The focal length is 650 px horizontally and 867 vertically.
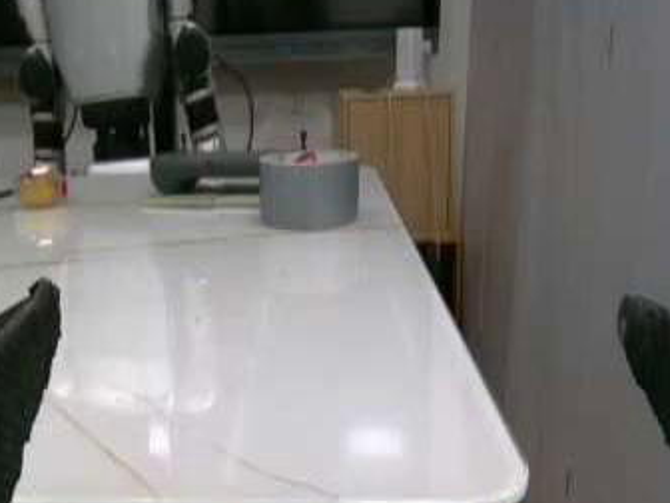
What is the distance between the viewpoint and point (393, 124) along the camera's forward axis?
230.5 centimetres

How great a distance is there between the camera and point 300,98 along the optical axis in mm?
2509

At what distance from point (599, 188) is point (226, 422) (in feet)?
3.786

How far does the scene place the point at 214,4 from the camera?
2.321 m

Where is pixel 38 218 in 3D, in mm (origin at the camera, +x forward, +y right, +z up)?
(712, -339, 29)

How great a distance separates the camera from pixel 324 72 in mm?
2499

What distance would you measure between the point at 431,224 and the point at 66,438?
2144 mm

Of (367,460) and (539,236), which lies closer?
(367,460)

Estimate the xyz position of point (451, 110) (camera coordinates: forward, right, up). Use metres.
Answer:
(2.321, 0.402, 0.366)

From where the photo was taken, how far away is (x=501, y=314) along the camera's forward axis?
188.4 centimetres

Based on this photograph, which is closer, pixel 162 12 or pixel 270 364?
pixel 270 364

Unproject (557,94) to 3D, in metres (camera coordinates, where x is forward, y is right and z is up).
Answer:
(1.482, 0.484, 0.256)

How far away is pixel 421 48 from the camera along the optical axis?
238.0 centimetres

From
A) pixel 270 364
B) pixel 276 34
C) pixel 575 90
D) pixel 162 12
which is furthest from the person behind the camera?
pixel 276 34

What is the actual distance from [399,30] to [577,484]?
55.60 inches

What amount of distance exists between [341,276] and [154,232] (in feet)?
0.755

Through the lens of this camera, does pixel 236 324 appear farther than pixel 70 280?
No

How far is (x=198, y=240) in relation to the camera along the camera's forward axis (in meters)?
0.607

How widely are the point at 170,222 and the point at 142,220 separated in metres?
0.039

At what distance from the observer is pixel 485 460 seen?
10.68 inches

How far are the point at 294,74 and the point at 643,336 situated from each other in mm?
2439

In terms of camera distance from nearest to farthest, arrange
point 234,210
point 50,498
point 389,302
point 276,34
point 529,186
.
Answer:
1. point 50,498
2. point 389,302
3. point 234,210
4. point 529,186
5. point 276,34

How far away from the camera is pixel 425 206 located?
7.745 feet
